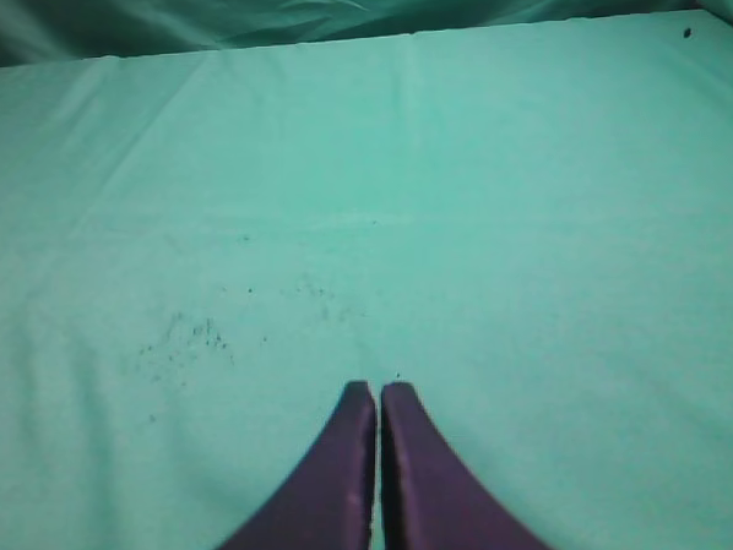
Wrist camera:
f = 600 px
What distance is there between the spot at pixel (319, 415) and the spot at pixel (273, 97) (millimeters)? 355mm
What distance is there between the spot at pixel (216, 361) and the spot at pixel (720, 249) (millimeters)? 266mm
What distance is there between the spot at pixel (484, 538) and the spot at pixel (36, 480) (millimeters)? 257mm
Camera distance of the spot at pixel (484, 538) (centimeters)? 6.9cm
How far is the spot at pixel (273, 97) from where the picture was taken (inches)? 21.3in
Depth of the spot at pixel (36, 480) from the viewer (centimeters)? 26.7cm
